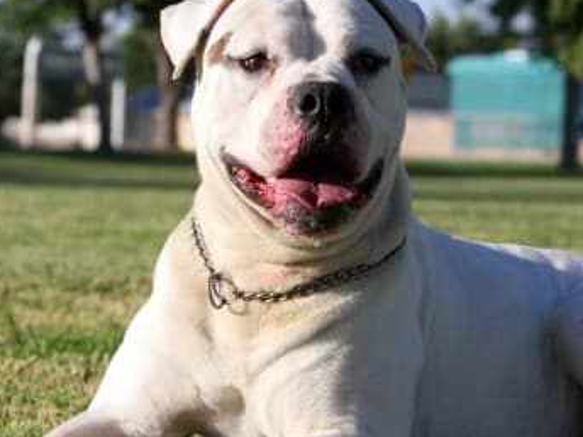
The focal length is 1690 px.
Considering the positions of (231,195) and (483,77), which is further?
(483,77)

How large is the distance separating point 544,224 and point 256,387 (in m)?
13.9

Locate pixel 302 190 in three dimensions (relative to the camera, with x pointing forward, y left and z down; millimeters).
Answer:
(4316, -28, -71)

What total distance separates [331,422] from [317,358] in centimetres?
17

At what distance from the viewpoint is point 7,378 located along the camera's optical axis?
6.59 metres

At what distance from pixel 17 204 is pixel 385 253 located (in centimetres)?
1665

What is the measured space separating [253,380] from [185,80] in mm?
1019

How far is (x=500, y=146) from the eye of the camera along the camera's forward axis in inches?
2723

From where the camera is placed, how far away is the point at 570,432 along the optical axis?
5.03 meters

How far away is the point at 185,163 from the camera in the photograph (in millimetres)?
44293

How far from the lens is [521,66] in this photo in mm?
70209

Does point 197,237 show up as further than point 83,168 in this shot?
No

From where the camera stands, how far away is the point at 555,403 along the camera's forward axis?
4.99 m

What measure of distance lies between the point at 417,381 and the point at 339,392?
403mm

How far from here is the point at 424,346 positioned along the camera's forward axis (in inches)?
186

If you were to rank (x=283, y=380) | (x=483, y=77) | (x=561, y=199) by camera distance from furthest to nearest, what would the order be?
(x=483, y=77) > (x=561, y=199) > (x=283, y=380)

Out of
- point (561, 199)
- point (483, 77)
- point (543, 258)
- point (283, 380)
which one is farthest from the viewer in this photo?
point (483, 77)

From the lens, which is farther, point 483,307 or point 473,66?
point 473,66

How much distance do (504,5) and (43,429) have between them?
45.4 meters

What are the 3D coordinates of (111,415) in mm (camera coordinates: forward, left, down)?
(4543, 485, 531)

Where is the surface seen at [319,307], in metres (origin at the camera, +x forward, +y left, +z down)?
(4.44, -0.07, 0.23)

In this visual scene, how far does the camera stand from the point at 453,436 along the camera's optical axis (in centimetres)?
483

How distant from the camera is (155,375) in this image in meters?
4.54
